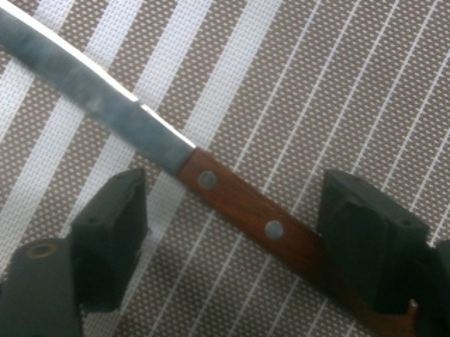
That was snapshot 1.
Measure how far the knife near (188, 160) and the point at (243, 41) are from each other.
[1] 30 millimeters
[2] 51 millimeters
2
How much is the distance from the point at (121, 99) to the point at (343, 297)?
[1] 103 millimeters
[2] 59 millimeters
1
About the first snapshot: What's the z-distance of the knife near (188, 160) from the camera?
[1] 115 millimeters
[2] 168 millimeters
1
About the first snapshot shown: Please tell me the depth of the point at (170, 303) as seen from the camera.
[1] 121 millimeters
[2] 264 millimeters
1
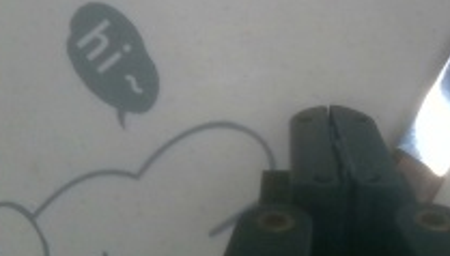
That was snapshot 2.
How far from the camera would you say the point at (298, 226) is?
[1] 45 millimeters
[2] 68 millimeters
2
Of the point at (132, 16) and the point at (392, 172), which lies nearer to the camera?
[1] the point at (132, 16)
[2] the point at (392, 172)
2
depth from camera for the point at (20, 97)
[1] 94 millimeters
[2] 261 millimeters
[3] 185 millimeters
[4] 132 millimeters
4
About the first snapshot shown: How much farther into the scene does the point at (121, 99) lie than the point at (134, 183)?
29 millimeters.
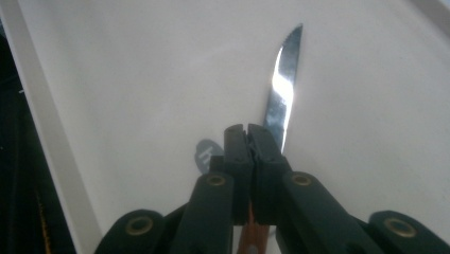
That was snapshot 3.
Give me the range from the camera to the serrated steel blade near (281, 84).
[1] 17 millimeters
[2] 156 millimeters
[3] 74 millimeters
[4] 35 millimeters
2
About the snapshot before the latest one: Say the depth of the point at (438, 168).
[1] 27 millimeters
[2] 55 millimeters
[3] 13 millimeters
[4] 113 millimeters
4
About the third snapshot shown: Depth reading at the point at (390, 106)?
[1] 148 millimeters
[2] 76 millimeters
1
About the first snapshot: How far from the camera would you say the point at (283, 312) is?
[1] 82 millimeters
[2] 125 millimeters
2
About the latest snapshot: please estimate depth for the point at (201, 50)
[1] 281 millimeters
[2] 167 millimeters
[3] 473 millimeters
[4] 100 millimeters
2
